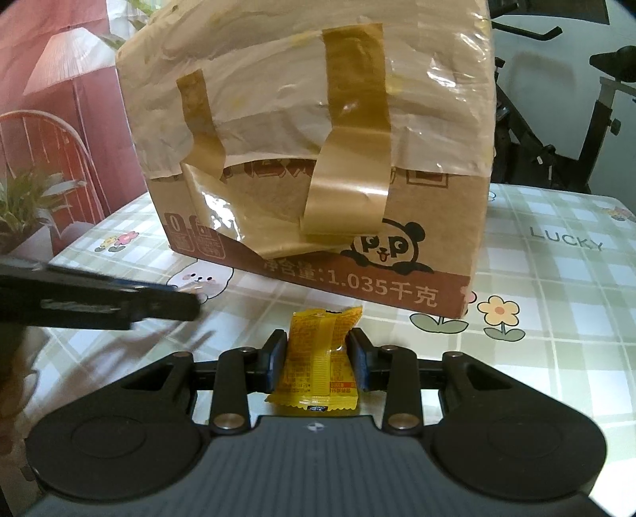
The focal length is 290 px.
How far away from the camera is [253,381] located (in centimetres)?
9.0

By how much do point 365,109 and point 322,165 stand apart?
0.041m

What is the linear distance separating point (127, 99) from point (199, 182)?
15.6 centimetres

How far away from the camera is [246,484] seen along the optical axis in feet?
0.126

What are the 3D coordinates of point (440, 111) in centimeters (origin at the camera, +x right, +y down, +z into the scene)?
(5.2, -6.3, 10.5)

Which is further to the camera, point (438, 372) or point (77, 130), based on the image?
point (77, 130)

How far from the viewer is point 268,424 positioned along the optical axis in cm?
5.5

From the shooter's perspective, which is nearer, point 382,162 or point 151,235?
point 382,162

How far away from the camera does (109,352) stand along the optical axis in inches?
7.27

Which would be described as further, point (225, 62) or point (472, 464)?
point (225, 62)

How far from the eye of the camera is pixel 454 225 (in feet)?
0.435

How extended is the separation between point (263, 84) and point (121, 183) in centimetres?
55.9

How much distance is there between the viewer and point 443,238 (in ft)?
0.457

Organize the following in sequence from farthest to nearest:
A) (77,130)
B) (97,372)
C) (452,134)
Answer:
(77,130) > (97,372) > (452,134)

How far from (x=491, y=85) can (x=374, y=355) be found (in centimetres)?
11.8

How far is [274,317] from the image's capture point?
197mm

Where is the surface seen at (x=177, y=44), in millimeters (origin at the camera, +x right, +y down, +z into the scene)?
(-88, -140, 136)

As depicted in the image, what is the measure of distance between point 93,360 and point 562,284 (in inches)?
14.58

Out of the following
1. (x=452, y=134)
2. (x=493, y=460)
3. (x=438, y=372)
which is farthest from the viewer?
(x=452, y=134)

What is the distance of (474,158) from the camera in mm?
110

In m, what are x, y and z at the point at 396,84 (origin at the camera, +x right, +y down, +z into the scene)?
(0.035, -0.075, 0.106)

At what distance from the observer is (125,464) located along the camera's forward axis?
3.6 centimetres

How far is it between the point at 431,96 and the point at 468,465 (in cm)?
12.5
